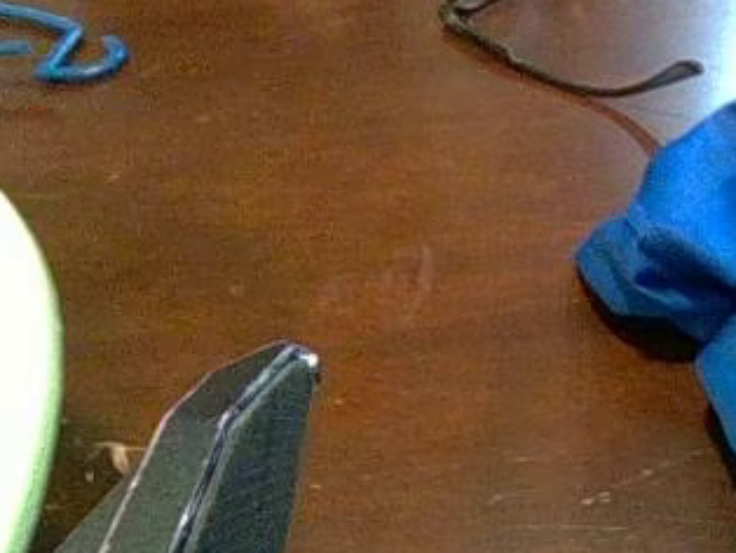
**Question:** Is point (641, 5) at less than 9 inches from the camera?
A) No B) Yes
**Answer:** A

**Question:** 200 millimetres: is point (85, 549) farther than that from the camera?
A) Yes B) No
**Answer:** B

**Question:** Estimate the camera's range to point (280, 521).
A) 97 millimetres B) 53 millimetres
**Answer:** A

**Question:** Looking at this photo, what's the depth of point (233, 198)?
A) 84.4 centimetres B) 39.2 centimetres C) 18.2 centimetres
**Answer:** B

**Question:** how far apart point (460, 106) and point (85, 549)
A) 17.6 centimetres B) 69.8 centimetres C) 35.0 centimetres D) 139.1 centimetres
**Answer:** C

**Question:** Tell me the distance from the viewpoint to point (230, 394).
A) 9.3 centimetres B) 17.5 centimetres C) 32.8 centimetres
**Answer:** A

